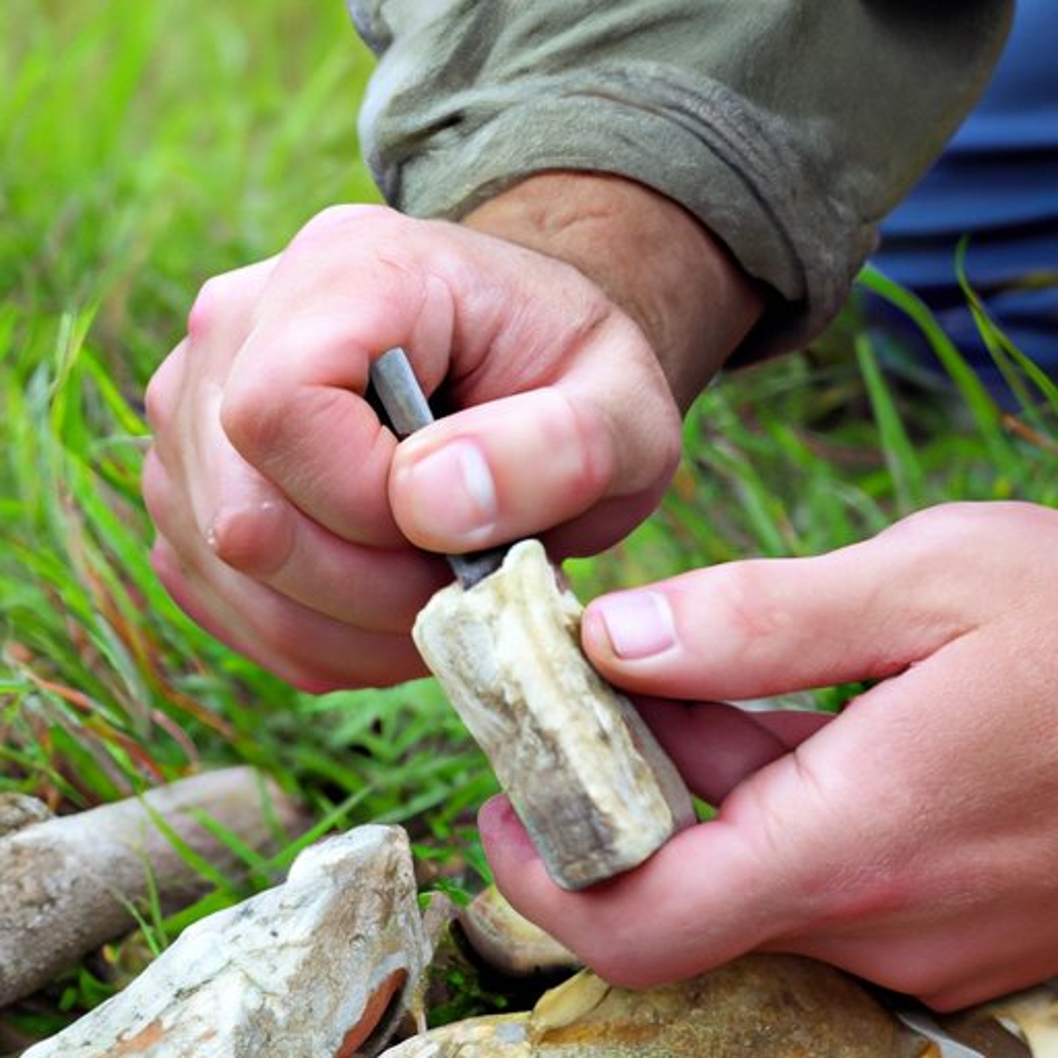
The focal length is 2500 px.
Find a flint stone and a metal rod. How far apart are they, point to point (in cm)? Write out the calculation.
Flint stone: pixel (550, 722), depth ≈ 42.3 cm
Metal rod: pixel (406, 424), depth ≈ 46.0 cm
Difference across the image ≈ 5.8 cm
Depth difference = 46.0 − 42.3 = 3.7 cm
Distance = √(difference across the image² + depth difference²) = √(5.8² + 3.7²) = 6.9 cm
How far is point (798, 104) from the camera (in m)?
0.587
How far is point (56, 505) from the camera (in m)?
0.637
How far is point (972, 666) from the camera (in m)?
0.440
